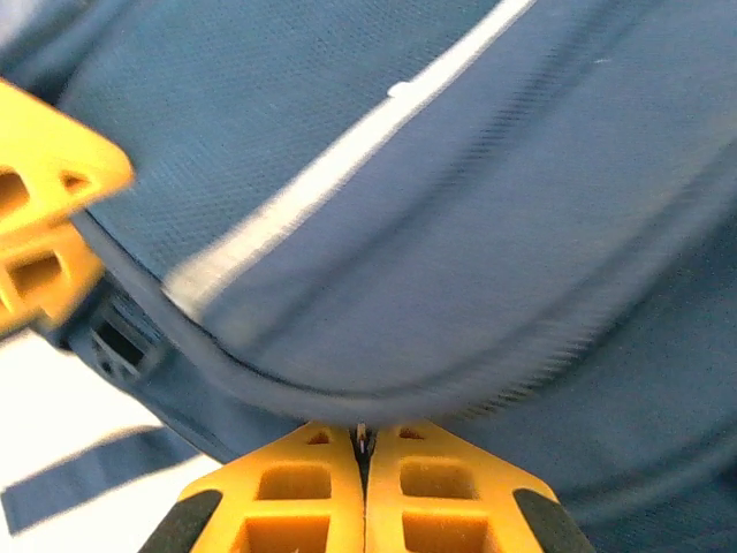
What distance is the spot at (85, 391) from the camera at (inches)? Around 8.8 inches.
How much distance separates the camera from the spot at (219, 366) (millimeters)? Around 82 millimeters.
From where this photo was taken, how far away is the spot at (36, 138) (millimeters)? Around 92 millimeters.
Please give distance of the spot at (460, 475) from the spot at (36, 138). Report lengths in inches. Around 4.1 inches.
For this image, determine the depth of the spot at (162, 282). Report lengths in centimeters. Around 9.0 centimeters.
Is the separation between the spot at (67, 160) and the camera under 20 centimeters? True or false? True.
